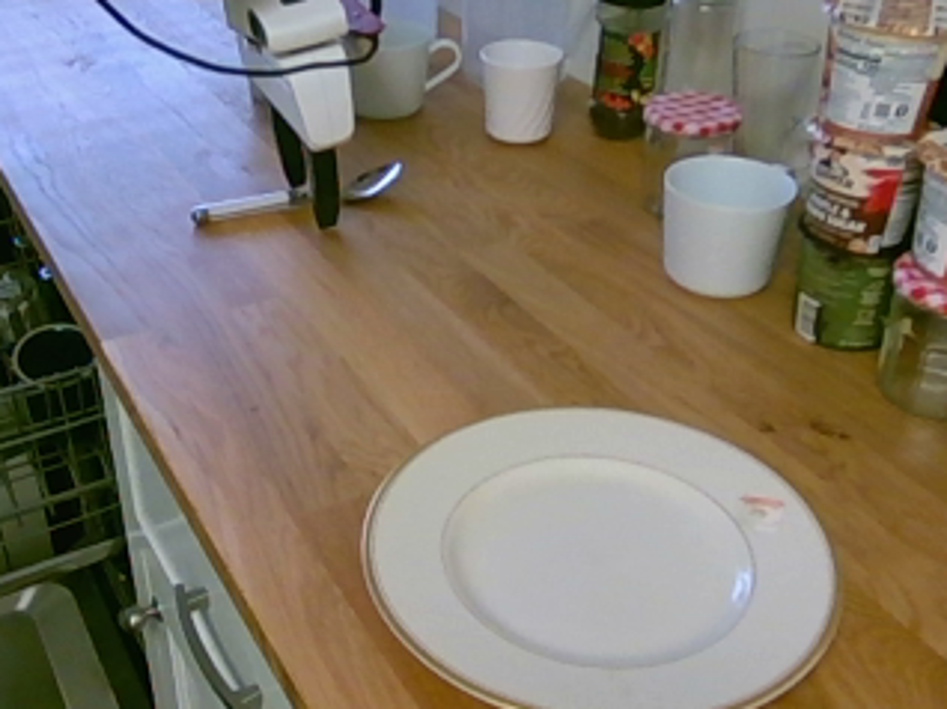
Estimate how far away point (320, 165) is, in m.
0.94
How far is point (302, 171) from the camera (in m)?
1.04
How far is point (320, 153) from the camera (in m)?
0.93
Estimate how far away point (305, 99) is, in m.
0.86
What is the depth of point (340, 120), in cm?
87.7
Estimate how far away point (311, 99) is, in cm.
86.1
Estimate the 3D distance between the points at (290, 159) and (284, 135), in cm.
2.4
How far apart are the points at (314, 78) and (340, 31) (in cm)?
4.1
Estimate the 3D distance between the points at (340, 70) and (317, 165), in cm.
9.9
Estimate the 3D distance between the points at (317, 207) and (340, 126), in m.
0.10
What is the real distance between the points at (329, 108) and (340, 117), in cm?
1.2
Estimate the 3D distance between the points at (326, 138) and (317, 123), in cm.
1.4
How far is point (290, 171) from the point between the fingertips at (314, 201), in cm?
4.3
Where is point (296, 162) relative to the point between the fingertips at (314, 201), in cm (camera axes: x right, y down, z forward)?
-1.8, -3.8, 1.7
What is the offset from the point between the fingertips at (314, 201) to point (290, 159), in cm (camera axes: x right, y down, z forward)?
-2.3, -4.0, 1.4
